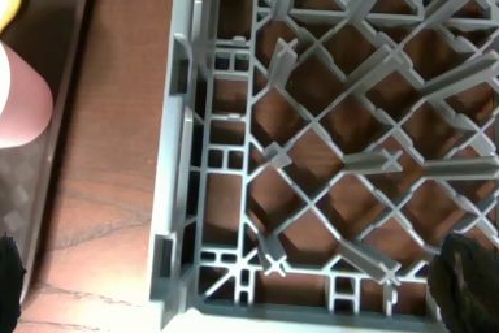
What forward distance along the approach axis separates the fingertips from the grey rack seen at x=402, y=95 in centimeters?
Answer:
20.4 centimetres.
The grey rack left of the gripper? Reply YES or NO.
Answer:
NO.
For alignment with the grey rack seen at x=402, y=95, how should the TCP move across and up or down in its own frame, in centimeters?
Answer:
12.6 centimetres right, 3.7 centimetres down.
